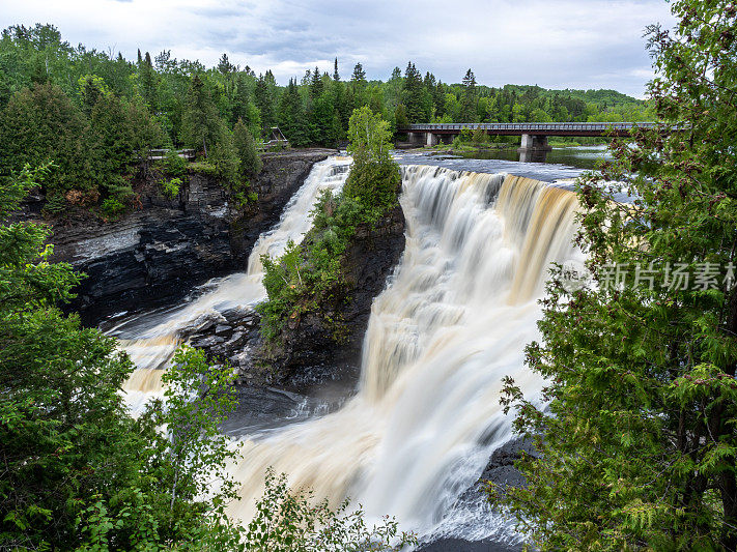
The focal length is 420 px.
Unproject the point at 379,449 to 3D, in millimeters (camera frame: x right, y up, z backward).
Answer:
(392, -5896, -14215)

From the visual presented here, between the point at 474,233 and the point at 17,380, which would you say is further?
the point at 474,233

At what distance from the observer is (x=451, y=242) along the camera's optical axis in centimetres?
2309

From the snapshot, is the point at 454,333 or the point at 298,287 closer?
the point at 454,333

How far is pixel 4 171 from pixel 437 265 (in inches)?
1050

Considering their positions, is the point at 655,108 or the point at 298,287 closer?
the point at 655,108

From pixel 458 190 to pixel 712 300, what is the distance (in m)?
21.1

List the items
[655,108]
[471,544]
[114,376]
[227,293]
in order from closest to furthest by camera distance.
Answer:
[655,108] < [114,376] < [471,544] < [227,293]

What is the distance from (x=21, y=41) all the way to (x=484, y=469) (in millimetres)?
96831

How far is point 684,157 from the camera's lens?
4140 mm

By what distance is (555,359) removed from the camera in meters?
5.70

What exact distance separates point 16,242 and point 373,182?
2003 centimetres

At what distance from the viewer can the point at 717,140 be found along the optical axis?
4114 mm

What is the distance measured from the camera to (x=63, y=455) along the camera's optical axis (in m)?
5.05

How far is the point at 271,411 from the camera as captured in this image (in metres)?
17.8

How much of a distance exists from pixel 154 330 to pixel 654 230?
25.9 m

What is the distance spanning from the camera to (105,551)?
167 inches

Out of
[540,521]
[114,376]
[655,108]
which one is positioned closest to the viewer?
[655,108]

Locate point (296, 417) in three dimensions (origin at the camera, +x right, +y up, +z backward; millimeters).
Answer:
(-2951, -5870, -17420)

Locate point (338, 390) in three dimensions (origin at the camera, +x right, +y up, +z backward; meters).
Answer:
(-1.34, -5.14, -18.81)

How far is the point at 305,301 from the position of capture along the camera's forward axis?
20.7 metres

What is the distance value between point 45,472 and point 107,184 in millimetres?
29721

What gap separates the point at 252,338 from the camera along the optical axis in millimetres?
21460
